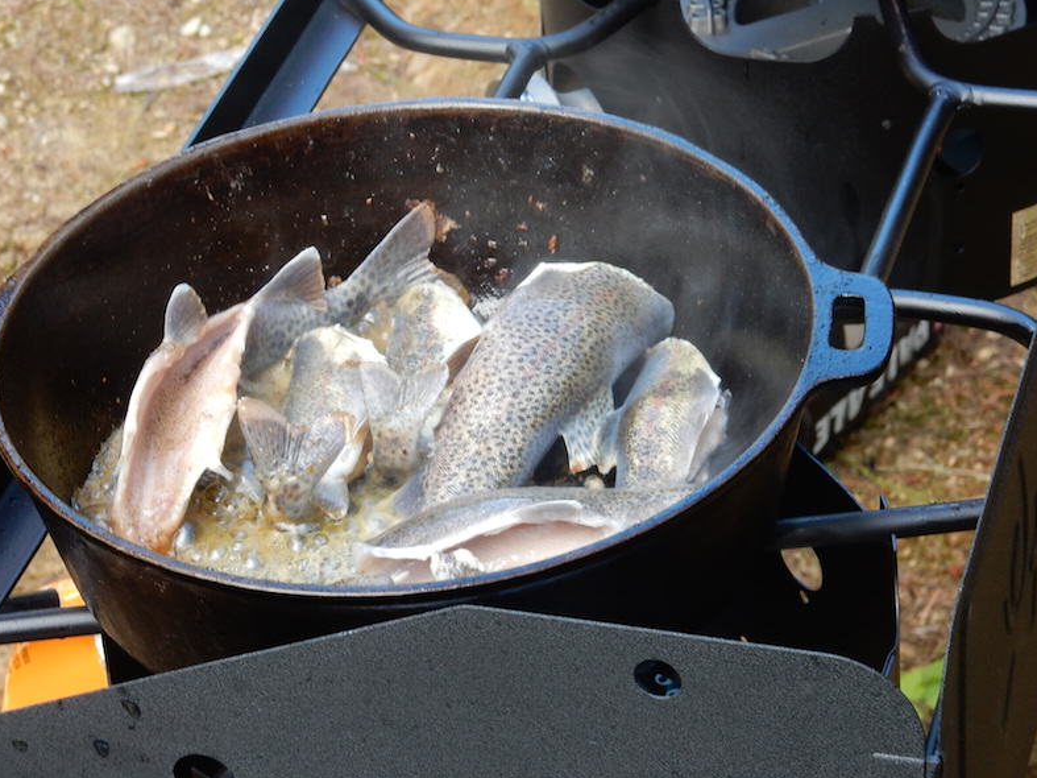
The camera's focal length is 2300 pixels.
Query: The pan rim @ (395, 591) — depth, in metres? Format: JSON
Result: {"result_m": 0.609}
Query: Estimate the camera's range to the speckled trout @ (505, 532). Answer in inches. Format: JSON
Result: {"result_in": 26.8}
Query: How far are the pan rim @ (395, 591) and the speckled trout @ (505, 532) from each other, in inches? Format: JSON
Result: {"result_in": 3.0}
